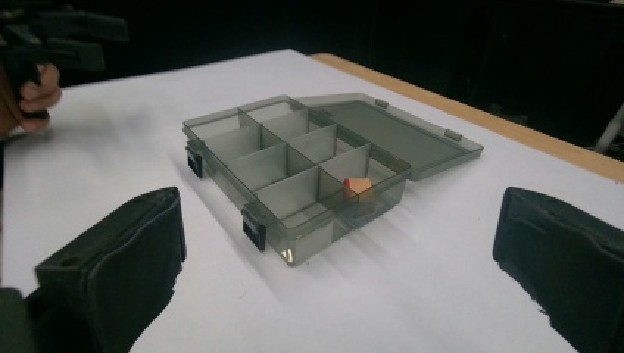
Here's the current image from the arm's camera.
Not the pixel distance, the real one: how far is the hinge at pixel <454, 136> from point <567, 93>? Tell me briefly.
The hinge at pixel <454, 136> and point <567, 93> sit about 113.9 cm from each other.
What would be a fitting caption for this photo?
An open, clear grey compartment box sits on a white table in front of a gripper's open jaws.
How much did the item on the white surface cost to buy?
Can't tell from the photo.
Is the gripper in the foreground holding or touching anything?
No, its two dark jaws are open and empty.
